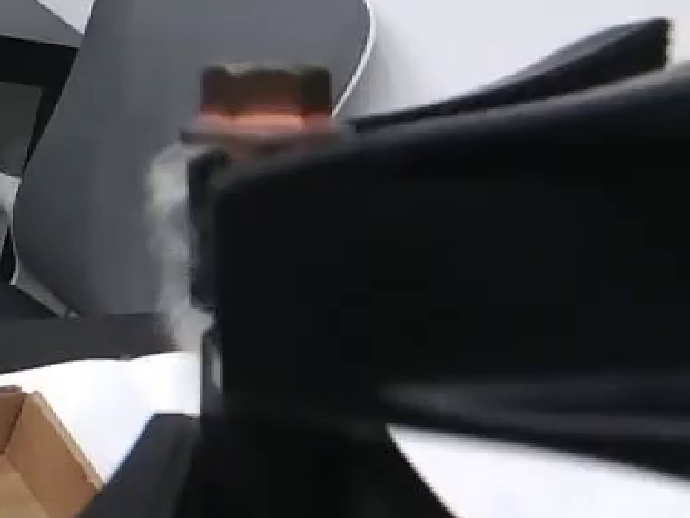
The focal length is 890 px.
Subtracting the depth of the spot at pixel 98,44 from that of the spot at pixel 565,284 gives -106 cm.
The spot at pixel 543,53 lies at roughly 81 cm from the camera.
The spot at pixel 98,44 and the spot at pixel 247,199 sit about 114 cm from each other.
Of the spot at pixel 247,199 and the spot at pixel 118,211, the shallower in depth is the spot at pixel 247,199.
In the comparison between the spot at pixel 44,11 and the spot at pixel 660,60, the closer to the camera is the spot at pixel 660,60.
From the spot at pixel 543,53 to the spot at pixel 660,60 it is 71 cm.
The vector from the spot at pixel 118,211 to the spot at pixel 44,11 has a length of 60 cm.
